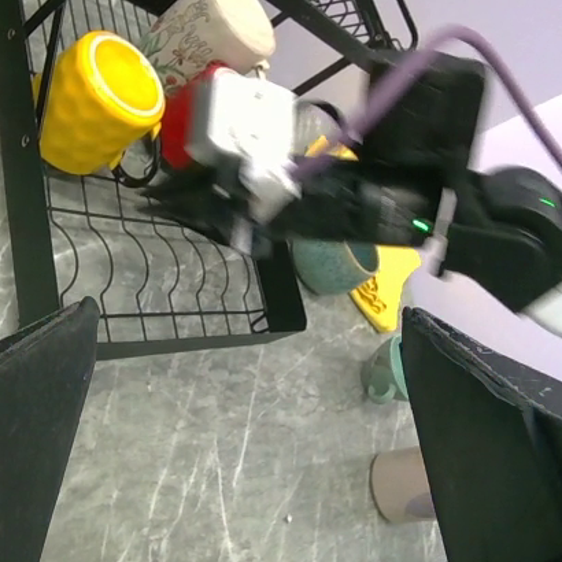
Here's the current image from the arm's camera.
Prompt: Would the left arm have the shorter reach to the yellow mug at (104, 102), if arms stood at the photo's left and right edges?
Response: yes

Prompt: If you push the yellow mug at (104, 102) toward the centre of the photo, on which side of it are you, left or right?
Response: left

